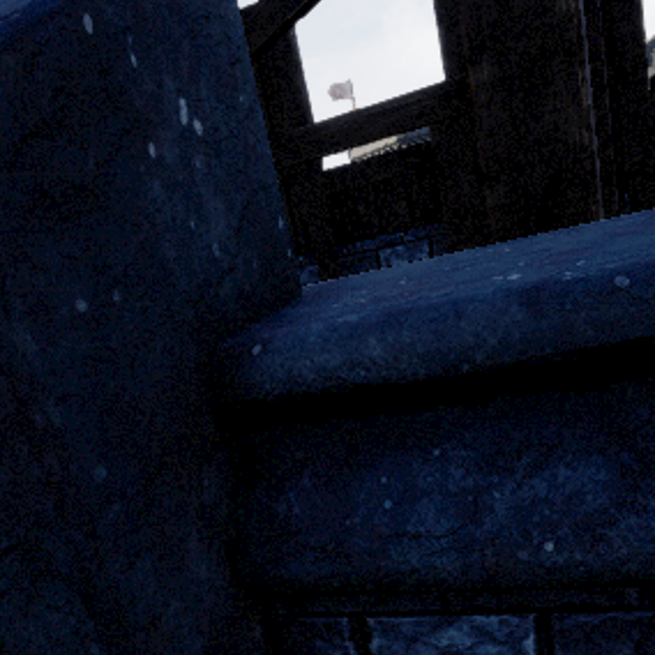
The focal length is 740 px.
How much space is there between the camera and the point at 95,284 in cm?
119

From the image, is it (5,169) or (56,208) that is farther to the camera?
(56,208)

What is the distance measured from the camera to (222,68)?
6.10 ft

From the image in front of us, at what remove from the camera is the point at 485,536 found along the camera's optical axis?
132 cm

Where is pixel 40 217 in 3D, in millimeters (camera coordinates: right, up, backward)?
(-422, 153, -1093)

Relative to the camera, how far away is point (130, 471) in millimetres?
1164

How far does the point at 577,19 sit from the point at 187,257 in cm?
177

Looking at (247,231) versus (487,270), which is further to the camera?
(247,231)

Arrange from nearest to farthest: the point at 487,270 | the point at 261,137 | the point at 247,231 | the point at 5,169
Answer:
the point at 5,169, the point at 487,270, the point at 247,231, the point at 261,137

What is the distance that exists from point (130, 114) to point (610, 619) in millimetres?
1285

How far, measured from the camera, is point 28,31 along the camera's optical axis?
46.6 inches

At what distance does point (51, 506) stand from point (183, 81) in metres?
0.98

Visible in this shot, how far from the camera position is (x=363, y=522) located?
1412 millimetres

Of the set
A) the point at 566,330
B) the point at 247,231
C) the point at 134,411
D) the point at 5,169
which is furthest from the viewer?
the point at 247,231

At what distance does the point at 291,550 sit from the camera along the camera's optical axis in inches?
56.6

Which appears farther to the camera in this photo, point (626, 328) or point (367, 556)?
point (367, 556)

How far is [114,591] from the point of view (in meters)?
1.06

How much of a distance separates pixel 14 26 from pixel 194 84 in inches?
21.7

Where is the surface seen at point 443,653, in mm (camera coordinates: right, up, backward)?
(244, -684, -1470)

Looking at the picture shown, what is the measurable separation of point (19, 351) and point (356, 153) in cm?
7842

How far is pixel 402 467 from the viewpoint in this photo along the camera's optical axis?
1435 mm

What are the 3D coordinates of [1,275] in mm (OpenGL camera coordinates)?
(-444, 66, -995)

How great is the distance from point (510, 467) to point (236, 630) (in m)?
0.62
